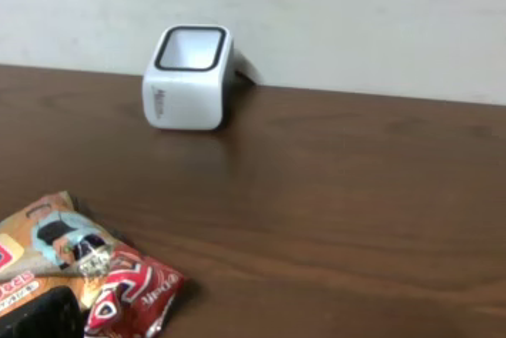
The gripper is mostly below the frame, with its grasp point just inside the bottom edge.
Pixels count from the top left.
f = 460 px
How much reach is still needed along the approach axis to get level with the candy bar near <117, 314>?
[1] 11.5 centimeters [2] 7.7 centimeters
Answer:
1
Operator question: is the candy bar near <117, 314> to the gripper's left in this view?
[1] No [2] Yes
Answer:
2
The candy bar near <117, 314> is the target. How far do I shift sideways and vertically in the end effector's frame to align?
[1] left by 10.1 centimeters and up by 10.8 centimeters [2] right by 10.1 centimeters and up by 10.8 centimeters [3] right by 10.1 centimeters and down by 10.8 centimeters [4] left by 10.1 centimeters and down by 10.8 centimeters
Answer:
4
